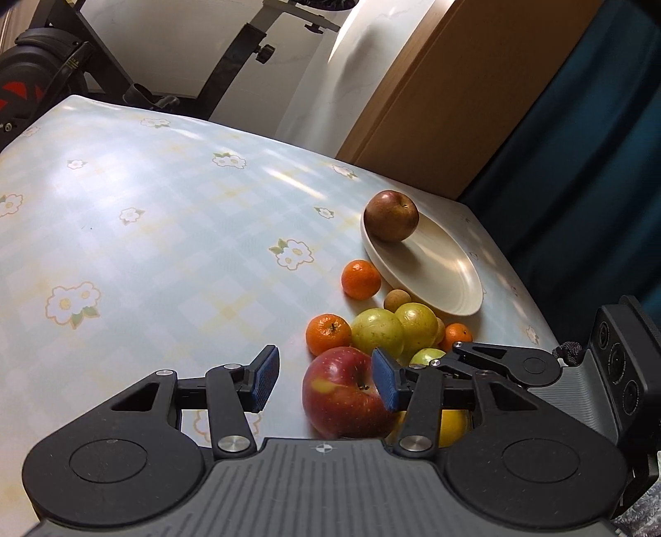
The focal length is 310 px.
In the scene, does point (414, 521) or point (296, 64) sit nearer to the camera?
point (414, 521)

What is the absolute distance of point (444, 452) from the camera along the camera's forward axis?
5.6cm

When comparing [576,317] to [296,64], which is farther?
[296,64]

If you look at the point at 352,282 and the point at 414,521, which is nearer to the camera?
the point at 414,521

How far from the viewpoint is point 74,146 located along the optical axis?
0.251 meters

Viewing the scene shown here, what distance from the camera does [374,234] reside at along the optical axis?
375 mm

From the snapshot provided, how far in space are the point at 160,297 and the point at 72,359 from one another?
0.084 m

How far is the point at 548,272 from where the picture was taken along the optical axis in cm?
57.5

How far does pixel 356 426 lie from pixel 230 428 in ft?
0.350

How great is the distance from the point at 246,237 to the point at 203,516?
0.270 m

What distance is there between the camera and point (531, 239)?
0.612m

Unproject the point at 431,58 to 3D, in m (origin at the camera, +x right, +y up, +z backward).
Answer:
(0.182, 0.381, -0.410)

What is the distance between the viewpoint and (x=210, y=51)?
747 millimetres

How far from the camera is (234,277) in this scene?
0.254 m

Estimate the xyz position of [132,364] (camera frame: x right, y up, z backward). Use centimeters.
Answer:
(-12.6, -5.6, -16.8)

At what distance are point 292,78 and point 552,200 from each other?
89.4 centimetres

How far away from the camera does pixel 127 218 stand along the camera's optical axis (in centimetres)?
23.5
